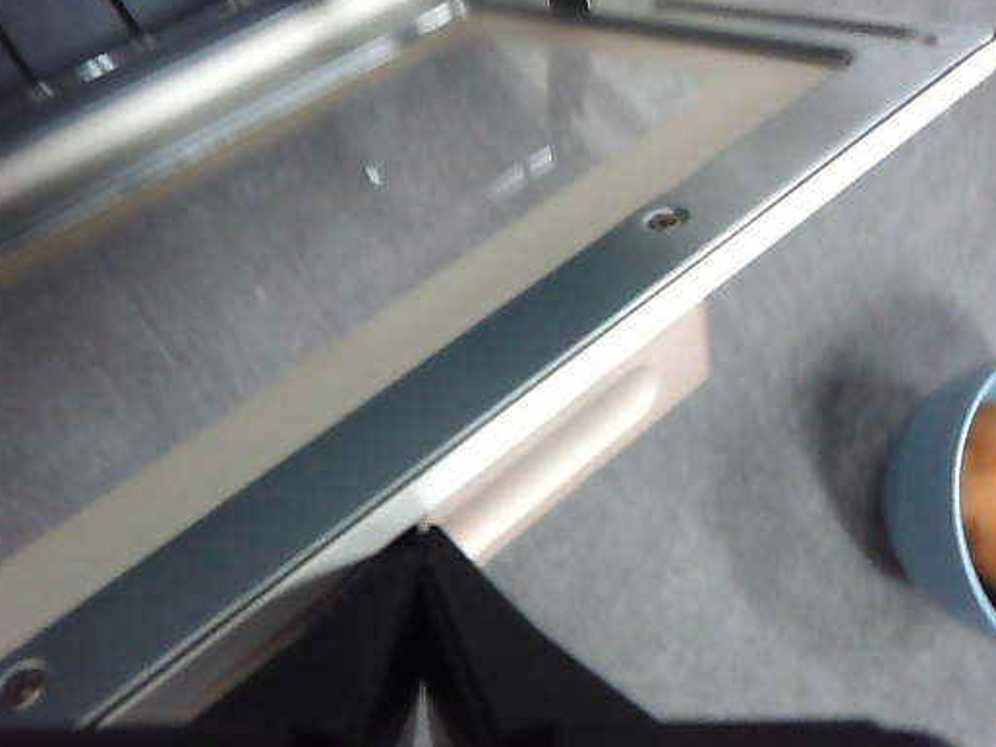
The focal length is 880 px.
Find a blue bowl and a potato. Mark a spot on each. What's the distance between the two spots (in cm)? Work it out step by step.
Blue bowl: at (927, 453), depth ≈ 34.6 cm
Potato: at (991, 504), depth ≈ 34.7 cm
Gap in the image plane ≈ 3.3 cm
Depth gap = 34.7 − 34.6 = 0.1 cm
Straight-line distance = √(gap in the image plane² + depth gap²) = √(3.3² + 0.1²) = 3.3 cm
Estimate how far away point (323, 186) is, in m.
0.281
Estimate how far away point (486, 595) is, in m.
0.105
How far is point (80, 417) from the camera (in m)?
0.257
